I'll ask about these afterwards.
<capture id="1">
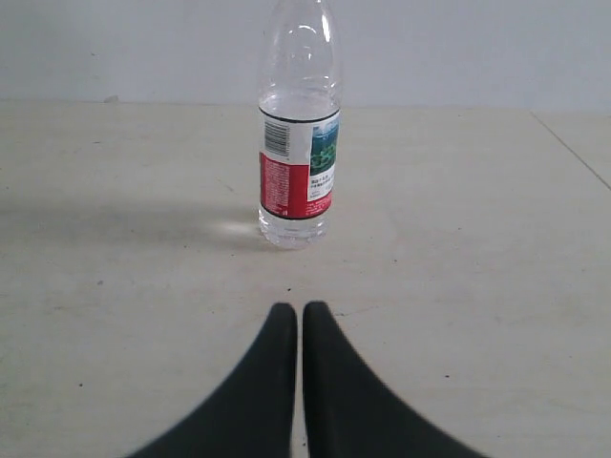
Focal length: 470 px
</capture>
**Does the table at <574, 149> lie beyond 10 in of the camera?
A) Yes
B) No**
A) Yes

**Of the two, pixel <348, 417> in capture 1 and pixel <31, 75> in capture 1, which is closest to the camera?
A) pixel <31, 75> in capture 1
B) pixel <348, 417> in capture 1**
B) pixel <348, 417> in capture 1

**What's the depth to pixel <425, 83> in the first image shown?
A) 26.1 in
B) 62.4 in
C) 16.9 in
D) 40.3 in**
A) 26.1 in

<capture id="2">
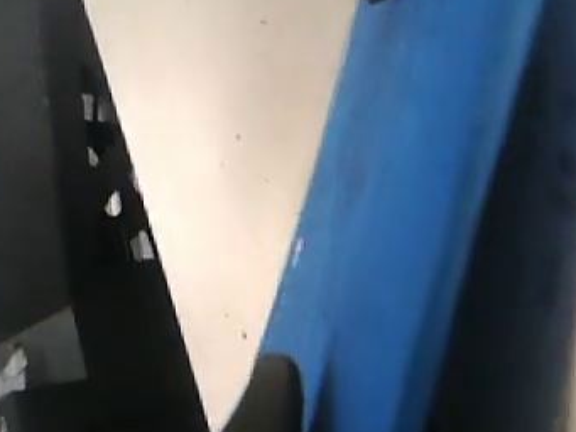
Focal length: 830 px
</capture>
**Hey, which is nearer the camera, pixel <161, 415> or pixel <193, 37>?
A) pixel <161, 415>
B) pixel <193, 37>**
B) pixel <193, 37>

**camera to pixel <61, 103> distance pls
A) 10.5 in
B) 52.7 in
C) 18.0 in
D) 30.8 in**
C) 18.0 in

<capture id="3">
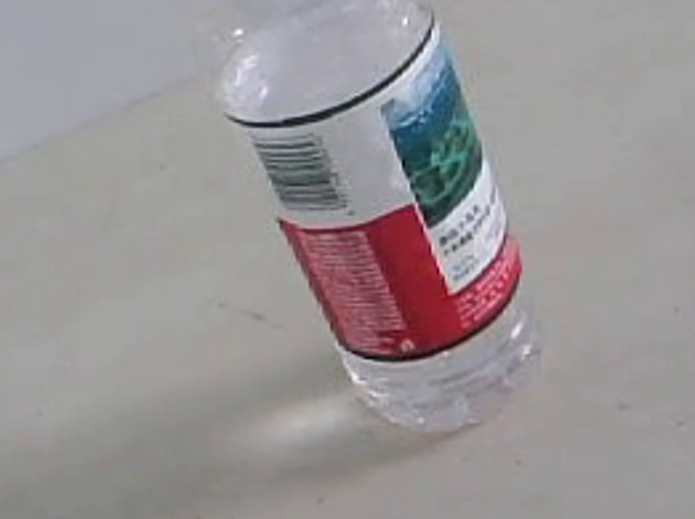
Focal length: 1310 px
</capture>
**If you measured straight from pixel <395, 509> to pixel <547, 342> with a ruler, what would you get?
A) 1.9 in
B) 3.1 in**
B) 3.1 in

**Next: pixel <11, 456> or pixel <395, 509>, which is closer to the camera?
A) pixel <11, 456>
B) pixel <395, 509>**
B) pixel <395, 509>

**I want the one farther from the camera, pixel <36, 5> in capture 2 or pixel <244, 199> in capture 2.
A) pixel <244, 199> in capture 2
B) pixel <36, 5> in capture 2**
B) pixel <36, 5> in capture 2

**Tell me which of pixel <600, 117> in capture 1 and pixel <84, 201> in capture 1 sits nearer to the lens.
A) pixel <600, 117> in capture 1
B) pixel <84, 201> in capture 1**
B) pixel <84, 201> in capture 1

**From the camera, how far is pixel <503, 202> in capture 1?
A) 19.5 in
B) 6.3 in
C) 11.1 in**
A) 19.5 in

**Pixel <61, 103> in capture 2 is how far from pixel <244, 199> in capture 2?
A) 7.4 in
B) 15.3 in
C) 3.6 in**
A) 7.4 in

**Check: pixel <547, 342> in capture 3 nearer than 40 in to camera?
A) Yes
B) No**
A) Yes

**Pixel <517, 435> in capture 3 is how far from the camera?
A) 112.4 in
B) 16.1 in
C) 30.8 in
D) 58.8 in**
B) 16.1 in

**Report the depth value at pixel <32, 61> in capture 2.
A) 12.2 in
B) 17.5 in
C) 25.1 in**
B) 17.5 in

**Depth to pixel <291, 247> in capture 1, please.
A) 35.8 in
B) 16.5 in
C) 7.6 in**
B) 16.5 in

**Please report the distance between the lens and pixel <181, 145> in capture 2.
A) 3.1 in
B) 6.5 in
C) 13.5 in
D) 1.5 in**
C) 13.5 in

